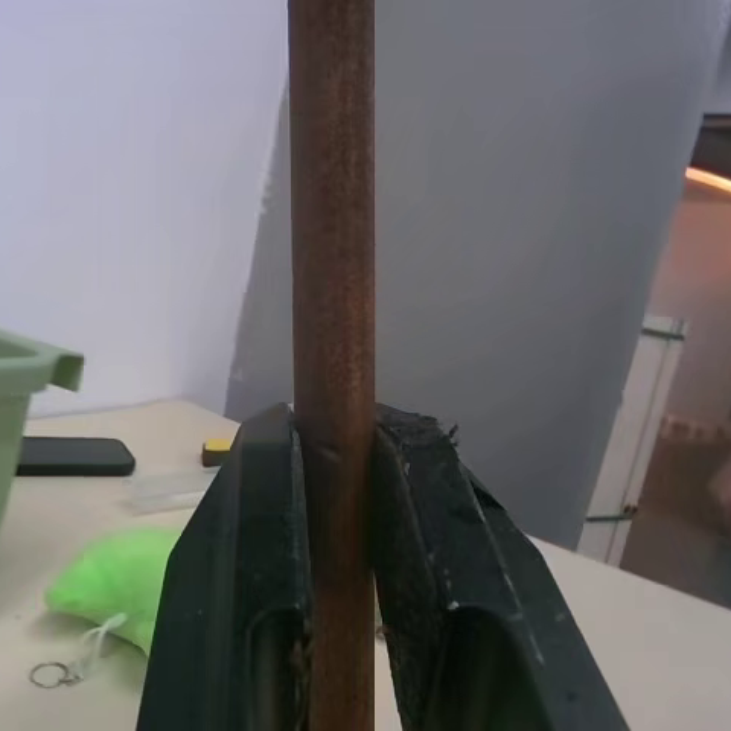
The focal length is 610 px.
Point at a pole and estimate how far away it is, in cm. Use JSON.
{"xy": [331, 31], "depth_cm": 7.7}
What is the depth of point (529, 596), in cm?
6.0
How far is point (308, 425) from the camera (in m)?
0.09
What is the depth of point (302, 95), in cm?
8.1
